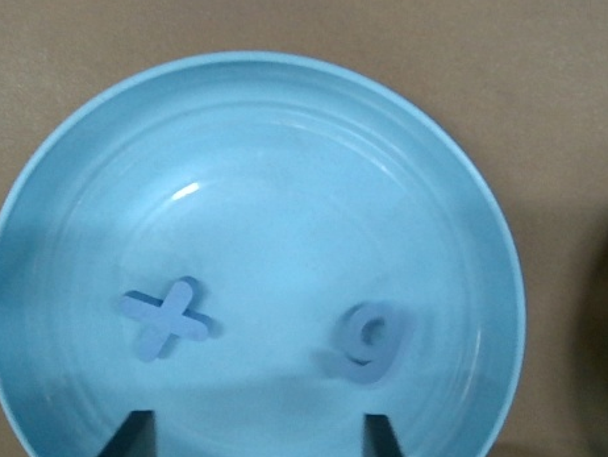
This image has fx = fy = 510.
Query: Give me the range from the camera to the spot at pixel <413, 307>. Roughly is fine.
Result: Around 8 inches.
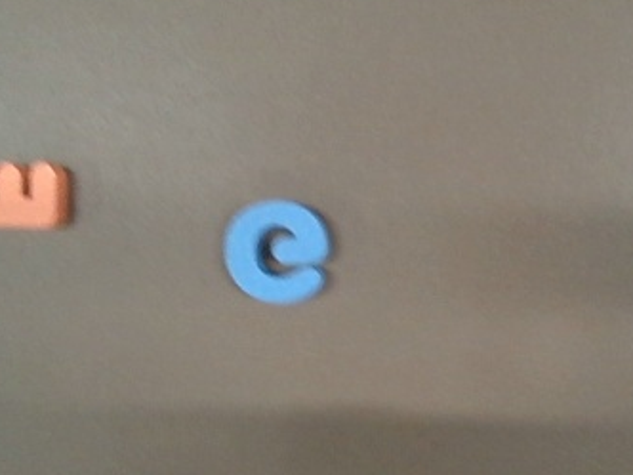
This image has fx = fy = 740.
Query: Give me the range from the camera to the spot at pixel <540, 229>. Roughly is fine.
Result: Around 9 inches.
